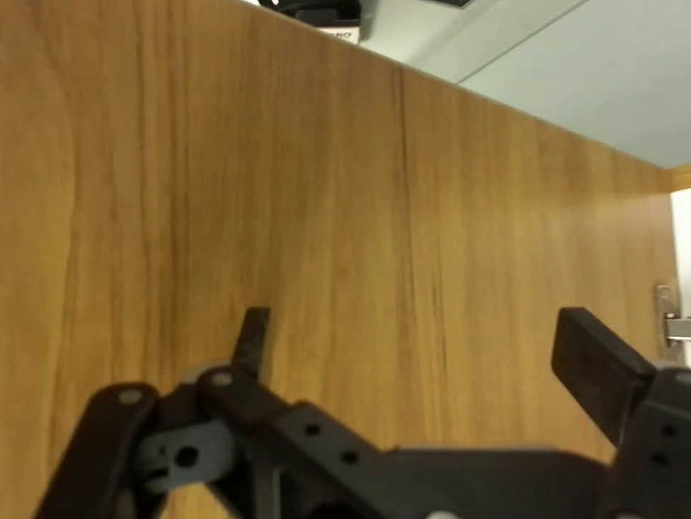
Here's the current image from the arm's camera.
Tell me the distance between the camera and the spot at [655, 409].
Answer:
10.2 cm.
How far off is the spot at [206, 476] from whoever took this picture?
Answer:
11.4 cm.
Give me the depth of the spot at [625, 192].
Answer:
40.0 cm.
From where this photo was taken, how far away is the spot at [463, 231]?
Answer:
31.1 cm.
Say the depth of the spot at [622, 351].
Answer:
13.4 cm.
Along the viewing direction, how far away is the spot at [564, 67]?
Answer:
98.6 cm.
Can you tell how far the spot at [621, 357] is from the camera?
Answer:
13.2 cm.
Quick check: how far is the spot at [206, 476] from the spot at [564, 67]?
Answer:
104.5 cm.
